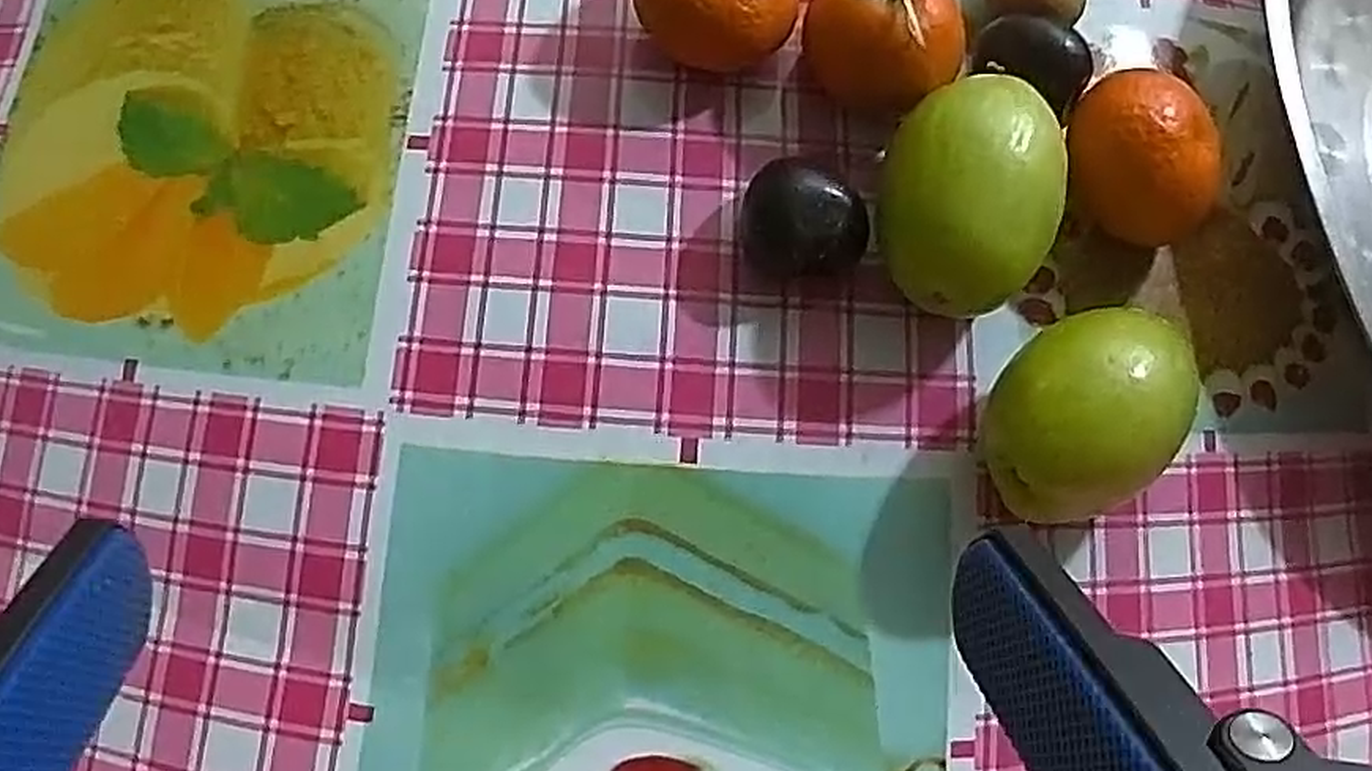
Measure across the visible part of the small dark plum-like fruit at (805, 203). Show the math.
True size ~ 2.4 cm
Endpoints: (805, 160), (805, 275)
Size in pixels = 275 - 160 = 115 px
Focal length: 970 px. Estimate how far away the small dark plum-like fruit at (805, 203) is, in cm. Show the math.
Distance = focal length * true size / size in pixels = 970 * 2.4 / 115 = 20.2 cm
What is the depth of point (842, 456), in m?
0.187
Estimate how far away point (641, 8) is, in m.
0.210
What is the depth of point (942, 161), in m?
0.173
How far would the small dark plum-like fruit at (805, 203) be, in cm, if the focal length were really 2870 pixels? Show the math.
Distance = focal length * true size / size in pixels = 2870 * 2.4 / 115 = 59.9 cm
